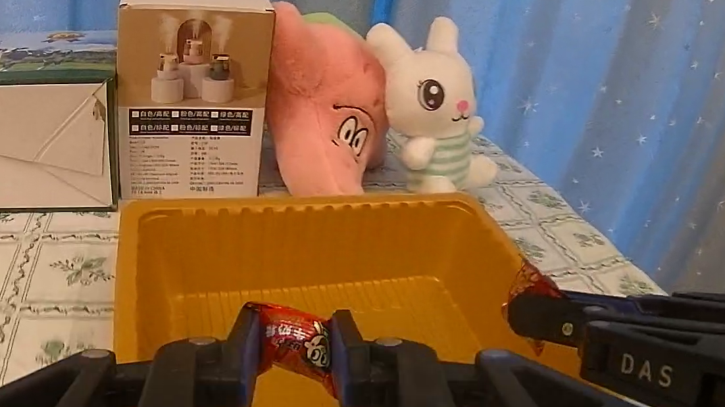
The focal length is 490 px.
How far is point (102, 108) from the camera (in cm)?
37.5
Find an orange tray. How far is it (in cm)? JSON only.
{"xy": [418, 267], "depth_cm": 38.6}
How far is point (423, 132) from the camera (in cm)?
46.2
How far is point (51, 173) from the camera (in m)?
0.391
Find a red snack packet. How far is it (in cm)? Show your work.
Pixel: (294, 335)
Endpoints: (285, 369), (303, 312)
Size in the image = sqrt((303 - 285)^2 + (369 - 312)^2) = 60 px
Real size: about 1.7 cm
Depth = focal length * real size / size in the image = 490 * 1.7 / 60 = 13.9 cm
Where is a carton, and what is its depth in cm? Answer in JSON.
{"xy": [191, 47], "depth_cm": 38.9}
